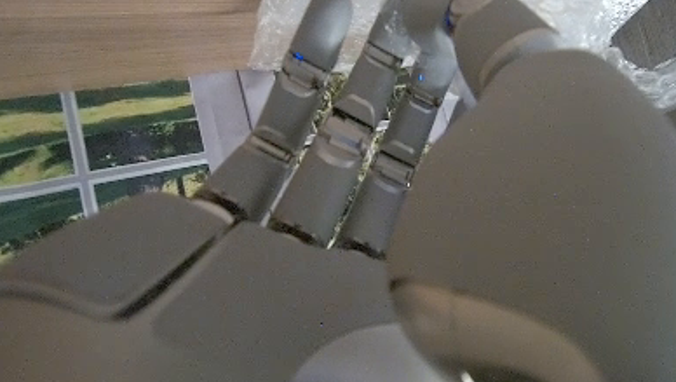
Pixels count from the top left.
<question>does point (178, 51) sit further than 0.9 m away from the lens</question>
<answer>no</answer>
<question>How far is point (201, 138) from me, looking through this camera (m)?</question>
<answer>0.510</answer>
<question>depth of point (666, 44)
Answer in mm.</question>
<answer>1398</answer>
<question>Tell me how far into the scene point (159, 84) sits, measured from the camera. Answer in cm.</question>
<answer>50.0</answer>
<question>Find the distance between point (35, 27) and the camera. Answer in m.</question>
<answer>0.324</answer>
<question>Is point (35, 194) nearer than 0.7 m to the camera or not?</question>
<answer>yes</answer>
